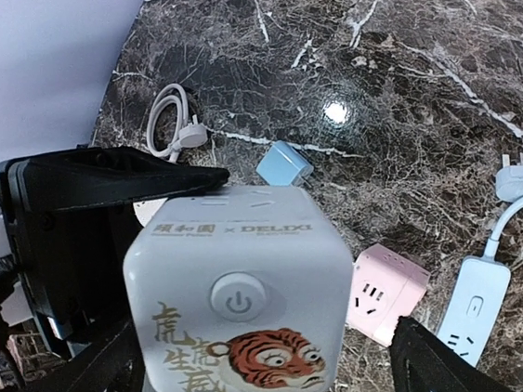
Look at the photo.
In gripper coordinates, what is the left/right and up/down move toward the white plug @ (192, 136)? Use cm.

To center the white plug @ (192, 136) on the tool axis, the gripper moves 9.7 cm left and 3.5 cm down.

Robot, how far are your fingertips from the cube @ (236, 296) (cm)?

The fingertips are 3.6 cm from the cube @ (236, 296).

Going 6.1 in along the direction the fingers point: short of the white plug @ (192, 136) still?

yes

